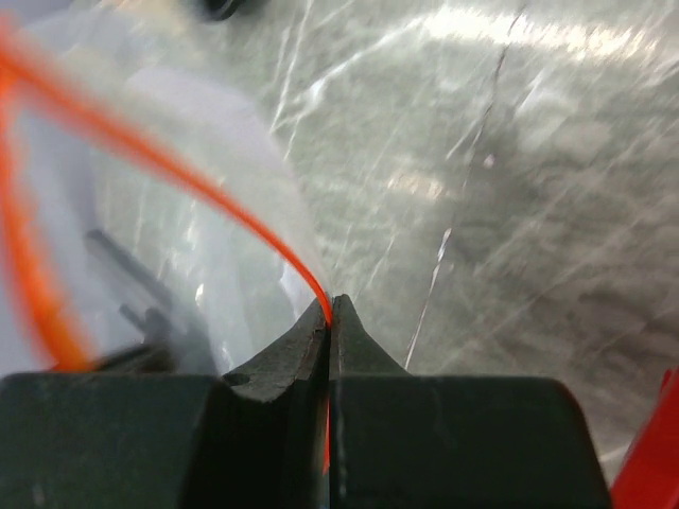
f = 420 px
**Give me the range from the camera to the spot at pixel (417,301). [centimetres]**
25.6

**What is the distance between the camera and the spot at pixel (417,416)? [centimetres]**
3.2

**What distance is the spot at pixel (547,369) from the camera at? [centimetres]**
21.3

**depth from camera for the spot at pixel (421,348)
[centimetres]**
26.3

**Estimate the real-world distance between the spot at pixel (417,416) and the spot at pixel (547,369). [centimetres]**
21.1

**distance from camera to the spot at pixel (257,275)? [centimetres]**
38.2

